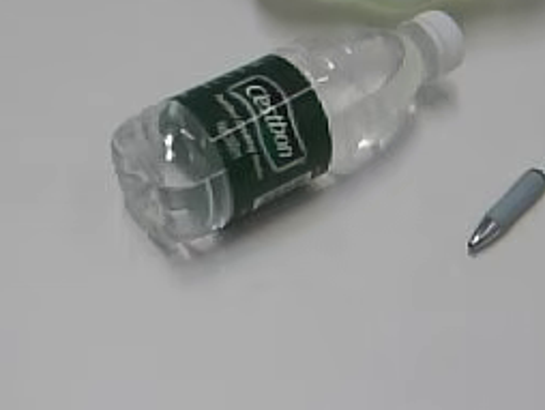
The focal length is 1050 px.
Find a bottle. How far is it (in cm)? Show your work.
Position in the image: (310, 110)
Endpoints: (265, 57), (319, 174)
Size in pixels = sqrt((319 - 265)^2 + (174 - 57)^2) = 129 px
Physical size ≈ 5.5 cm
Depth = focal length * physical size / size in pixels = 1050 * 5.5 / 129 = 44.8 cm
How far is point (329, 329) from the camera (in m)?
0.429
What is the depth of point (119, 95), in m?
0.517
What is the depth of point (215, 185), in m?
0.424
